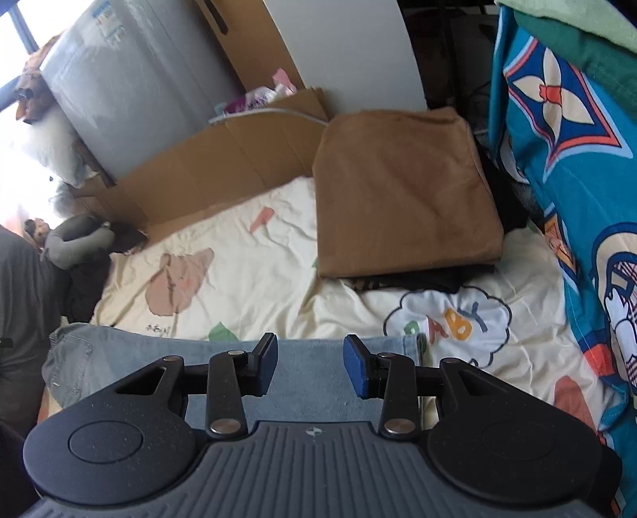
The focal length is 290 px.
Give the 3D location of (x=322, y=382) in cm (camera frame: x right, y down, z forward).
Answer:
(0.9, 14.2, 35.5)

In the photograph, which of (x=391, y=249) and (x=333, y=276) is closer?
(x=391, y=249)

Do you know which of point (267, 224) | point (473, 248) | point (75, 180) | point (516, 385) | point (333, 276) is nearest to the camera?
point (516, 385)

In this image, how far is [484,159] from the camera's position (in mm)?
444

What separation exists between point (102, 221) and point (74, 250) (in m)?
0.231

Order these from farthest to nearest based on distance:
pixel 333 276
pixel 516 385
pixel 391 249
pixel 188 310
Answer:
pixel 188 310 > pixel 333 276 > pixel 391 249 > pixel 516 385

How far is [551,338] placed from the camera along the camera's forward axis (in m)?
0.273

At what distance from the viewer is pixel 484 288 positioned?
1.169 ft

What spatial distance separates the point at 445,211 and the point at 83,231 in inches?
45.16

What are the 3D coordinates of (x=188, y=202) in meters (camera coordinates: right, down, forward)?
(-0.395, -0.208, 0.841)

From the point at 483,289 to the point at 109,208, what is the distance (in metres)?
1.135

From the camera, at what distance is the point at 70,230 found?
802 mm

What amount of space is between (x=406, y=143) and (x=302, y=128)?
261mm

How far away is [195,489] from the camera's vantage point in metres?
0.037

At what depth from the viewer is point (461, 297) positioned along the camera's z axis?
36.3cm

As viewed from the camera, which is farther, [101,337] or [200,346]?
[101,337]

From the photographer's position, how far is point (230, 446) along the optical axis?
50mm

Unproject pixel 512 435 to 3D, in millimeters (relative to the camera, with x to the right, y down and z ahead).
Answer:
(43, 36, 46)

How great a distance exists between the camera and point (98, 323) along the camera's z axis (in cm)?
64.7

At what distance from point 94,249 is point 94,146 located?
1.158ft

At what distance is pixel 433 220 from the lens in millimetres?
364

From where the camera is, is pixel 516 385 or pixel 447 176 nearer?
pixel 516 385

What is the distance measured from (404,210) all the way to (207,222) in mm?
548
